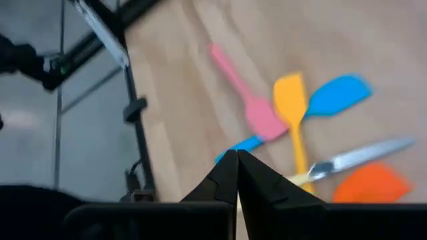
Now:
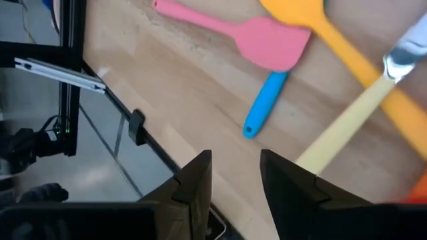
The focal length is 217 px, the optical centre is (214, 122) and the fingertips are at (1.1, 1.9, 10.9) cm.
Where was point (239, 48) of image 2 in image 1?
[245, 109]
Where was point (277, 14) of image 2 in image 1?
[277, 107]
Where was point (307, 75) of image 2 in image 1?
[273, 149]
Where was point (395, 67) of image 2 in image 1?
[315, 171]
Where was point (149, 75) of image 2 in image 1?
[172, 81]
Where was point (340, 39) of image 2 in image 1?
[299, 141]
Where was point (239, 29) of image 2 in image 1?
[252, 100]
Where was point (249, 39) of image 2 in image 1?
[254, 109]
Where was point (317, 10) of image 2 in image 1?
[298, 120]
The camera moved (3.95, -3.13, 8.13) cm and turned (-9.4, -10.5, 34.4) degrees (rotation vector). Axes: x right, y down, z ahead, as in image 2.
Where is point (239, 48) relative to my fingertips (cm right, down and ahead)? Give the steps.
Same point in image 1: (245, 109)
Lens distortion: small
With the camera's turn undone = (245, 109) rotated by (9.4, 10.5, -34.4) degrees = (262, 45)
Parallax in x = 262 − 239 = 23 px
Pixels from centre = 262 − 214 = 48 px
Depth = (focal length × move right − pixels from centre × move ahead) ÷ parallax = (217 × 3.95 − 48 × 8.13) ÷ 23 = (857.15 − 390.24) ÷ 23 = 466.91 ÷ 23 = 20.3 cm
Right of the camera = (x − centre x) × depth ÷ focal length = (239 − 214) × 20.3 ÷ 217 = 2.3 cm
Down from the camera = (y − centre y) × depth ÷ focal length = (48 − 122) × 20.3 ÷ 217 = -6.9 cm
From the fingertips = (right, down, depth) − fingertips = (2.3, -6.9, 20.3) − (1.1, 1.9, 10.9) = (1.2, -8.8, 9.4) cm
If I closed now, would that point be between the fingertips? no
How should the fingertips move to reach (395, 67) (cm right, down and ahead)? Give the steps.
Same point in image 1: (315, 171)
Lens distortion: small
With the camera's turn undone = (315, 171) rotated by (9.4, 10.5, -34.4) degrees = (367, 55)
Parallax in x = 367 − 395 = -28 px
Pixels from centre = 367 − 214 = 153 px
Depth = (focal length × move right − pixels from centre × move ahead) ÷ parallax = (217 × 3.95 − 153 × 8.13) ÷ (-28) = (857.15 − 1243.89) ÷ (-28) = -386.74 ÷ (-28) = 13.8 cm
Right of the camera = (x − centre x) × depth ÷ focal length = (395 − 214) × 13.8 ÷ 217 = 11.5 cm
Down from the camera = (y − centre y) × depth ÷ focal length = (67 − 122) × 13.8 ÷ 217 = -3.5 cm
From the fingertips = (right, down, depth) − fingertips = (11.5, -3.5, 13.8) − (1.1, 1.9, 10.9) = (10.4, -5.4, 2.9) cm
If I closed now, would that point be between the fingertips? no
